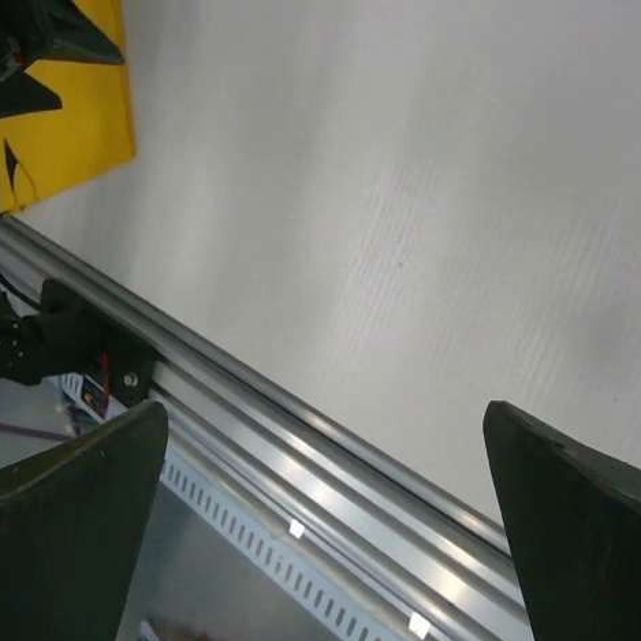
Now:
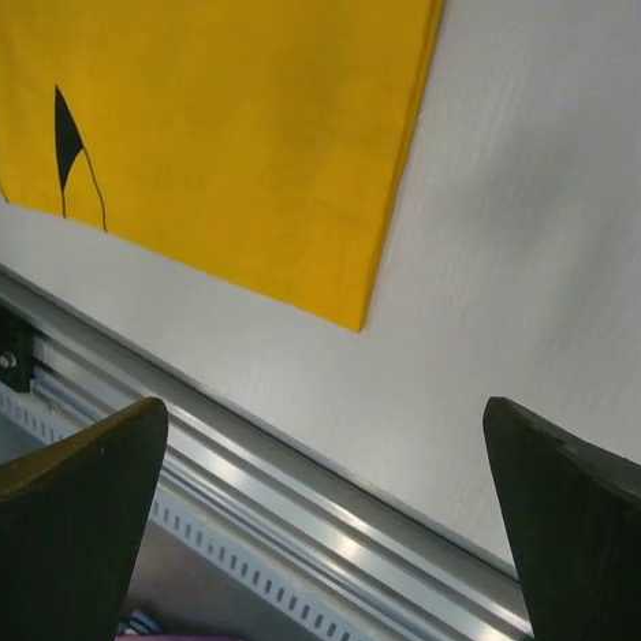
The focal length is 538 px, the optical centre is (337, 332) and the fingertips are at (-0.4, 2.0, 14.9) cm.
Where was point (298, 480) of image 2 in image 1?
[400, 507]
